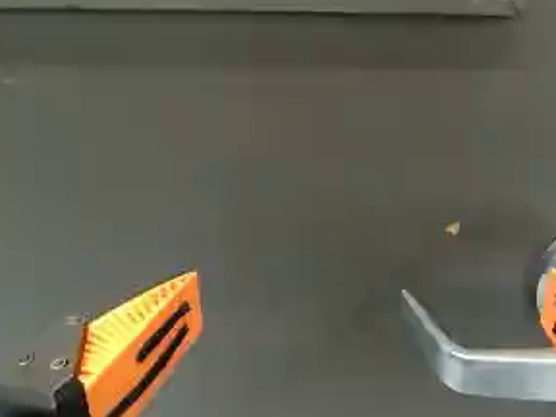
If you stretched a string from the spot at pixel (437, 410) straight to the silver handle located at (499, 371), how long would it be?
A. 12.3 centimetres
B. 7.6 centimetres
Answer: A.
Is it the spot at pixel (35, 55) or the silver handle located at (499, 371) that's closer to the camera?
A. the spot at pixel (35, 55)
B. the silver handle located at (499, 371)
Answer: B.
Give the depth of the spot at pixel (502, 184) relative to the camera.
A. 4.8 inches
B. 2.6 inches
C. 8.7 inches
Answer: C.
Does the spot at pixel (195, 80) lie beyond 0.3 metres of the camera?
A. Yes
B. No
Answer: B.
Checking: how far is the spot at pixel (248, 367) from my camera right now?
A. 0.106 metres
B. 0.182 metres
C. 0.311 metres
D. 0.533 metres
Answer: C.
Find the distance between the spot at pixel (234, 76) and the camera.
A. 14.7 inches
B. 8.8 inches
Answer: B.
